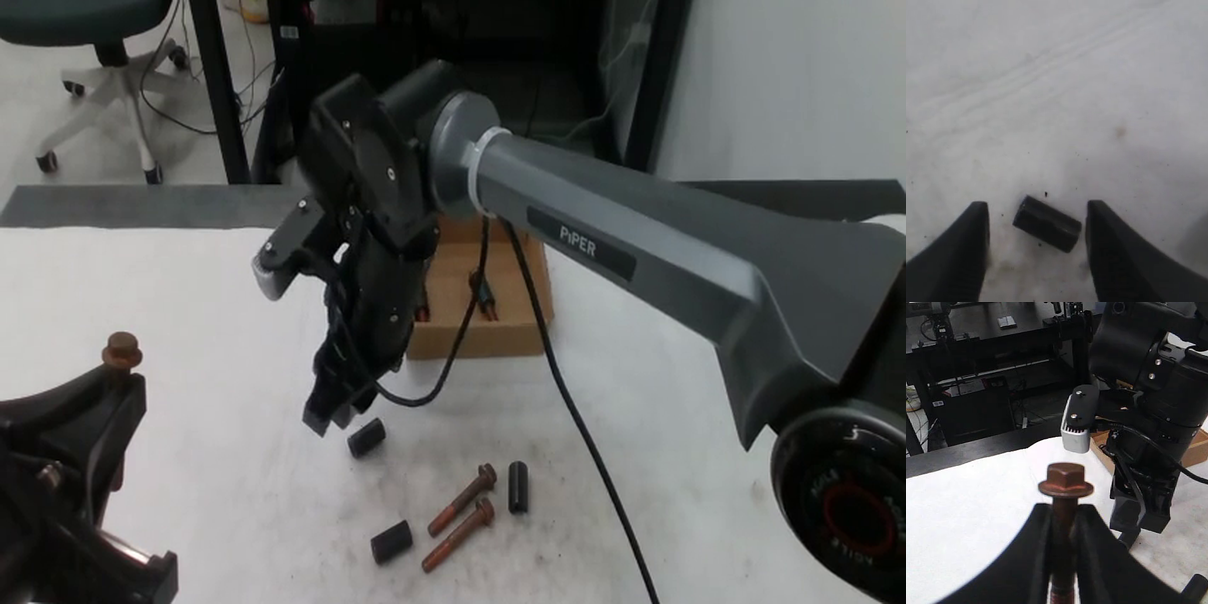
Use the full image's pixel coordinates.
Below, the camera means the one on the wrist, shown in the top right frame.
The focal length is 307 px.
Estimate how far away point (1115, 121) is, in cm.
17.7
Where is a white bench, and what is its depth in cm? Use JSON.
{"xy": [1025, 75], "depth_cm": 17.6}
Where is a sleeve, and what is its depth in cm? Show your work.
Pixel: (1047, 224)
Endpoints: (1018, 208), (1077, 239)
Size in the image = sqrt((1077 - 1018)^2 + (239 - 208)^2) = 67 px
True size: about 3.6 cm
Distance = focal length * true size / size in the image = 307 * 3.6 / 67 = 16.5 cm
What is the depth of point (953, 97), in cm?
17.6
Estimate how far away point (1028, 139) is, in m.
0.177
